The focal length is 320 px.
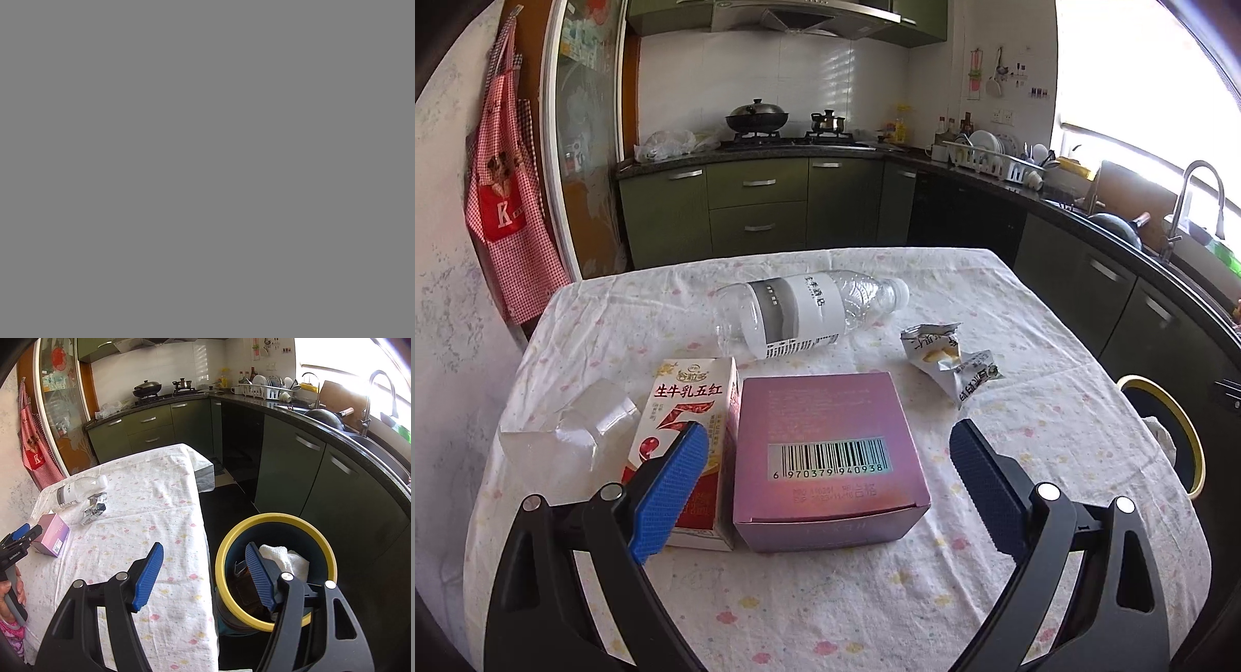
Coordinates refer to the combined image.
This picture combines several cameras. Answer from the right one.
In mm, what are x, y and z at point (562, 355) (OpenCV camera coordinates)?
(-255, 13, 231)

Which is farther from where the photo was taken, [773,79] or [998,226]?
[773,79]

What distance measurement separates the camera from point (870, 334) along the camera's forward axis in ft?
0.94

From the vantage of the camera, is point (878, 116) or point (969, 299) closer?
point (969, 299)

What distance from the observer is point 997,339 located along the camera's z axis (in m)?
0.29

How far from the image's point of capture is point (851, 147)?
53.20 inches

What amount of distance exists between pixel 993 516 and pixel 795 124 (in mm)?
1983

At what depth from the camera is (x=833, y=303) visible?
0.791 feet

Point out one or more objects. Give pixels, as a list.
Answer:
- clear plastic wrap (570, 429)

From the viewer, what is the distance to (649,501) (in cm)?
6.7

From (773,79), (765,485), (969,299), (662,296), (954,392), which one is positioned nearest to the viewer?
(765,485)

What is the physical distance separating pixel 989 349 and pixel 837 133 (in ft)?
5.36

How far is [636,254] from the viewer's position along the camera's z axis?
1256 millimetres

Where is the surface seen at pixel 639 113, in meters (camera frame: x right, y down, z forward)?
(-1.038, -1.277, 1.208)

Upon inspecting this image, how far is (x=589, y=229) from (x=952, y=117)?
6.151 ft

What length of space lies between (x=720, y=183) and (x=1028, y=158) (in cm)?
139.5

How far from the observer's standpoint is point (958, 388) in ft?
0.68

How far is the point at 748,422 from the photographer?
0.448 ft
